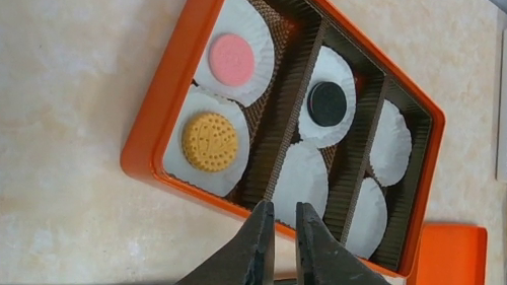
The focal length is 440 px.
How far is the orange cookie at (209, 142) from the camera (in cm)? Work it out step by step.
Actual size ≈ 4.8 cm
Edges: (209, 113), (209, 171)
Size in pixels = 171 - 113 = 58 px
Distance from the camera = focal length · actual size / size in pixels = 440 · 4.8 / 58 = 36.4 cm
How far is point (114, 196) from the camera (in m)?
0.32
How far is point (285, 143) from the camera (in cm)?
36.8
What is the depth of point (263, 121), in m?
0.39
